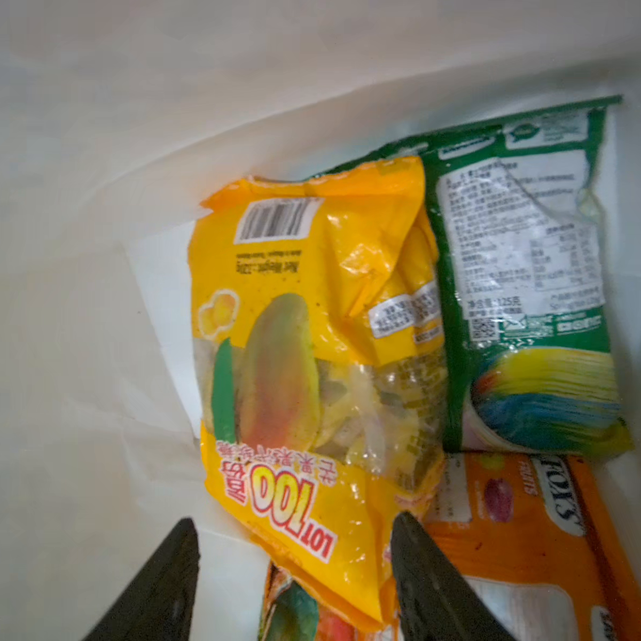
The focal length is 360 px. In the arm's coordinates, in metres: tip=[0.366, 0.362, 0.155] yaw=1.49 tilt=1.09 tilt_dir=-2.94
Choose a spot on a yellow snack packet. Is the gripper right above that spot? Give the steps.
Yellow snack packet: at (304, 333)
Where the gripper would land: (363, 536)
Offset right in the image ≈ -0.003 m
Offset up in the image ≈ 0.066 m
Image right, in the arm's axes = (cos(yaw), sin(yaw)) = (cos(1.49), sin(1.49)) = (0.081, 0.997)
Image up, in the arm's axes = (-sin(yaw), cos(yaw)) = (-0.997, 0.081)
Move = offset right · image right + offset up · image up = -0.003 · (0.081, 0.997) + 0.066 · (-0.997, 0.081) = (-0.066, 0.002) m
New position = tip + move = (0.366, 0.362) + (-0.066, 0.002) = (0.300, 0.364) m
Distance to move = √((-0.066)² + 0.002²) = 0.066 m
Lined up (within 0.02 m)? 0.066 ≥ 0.02, so no
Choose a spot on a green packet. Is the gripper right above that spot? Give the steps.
Green packet: at (526, 278)
Where the gripper would land: (363, 536)
Offset right in the image ≈ 0.079 m
Offset up in the image ≈ 0.081 m
Image right, in the arm's axes = (cos(yaw), sin(yaw)) = (cos(1.49), sin(1.49)) = (0.081, 0.997)
Image up, in the arm's axes = (-sin(yaw), cos(yaw)) = (-0.997, 0.081)
Move = offset right · image right + offset up · image up = 0.079 · (0.081, 0.997) + 0.081 · (-0.997, 0.081) = (-0.074, 0.085) m
New position = tip + move = (0.366, 0.362) + (-0.074, 0.085) = (0.292, 0.447) m
Distance to move = √((-0.074)² + 0.085²) = 0.113 m
Lined up (within 0.02 m)? 0.113 ≥ 0.02, so no
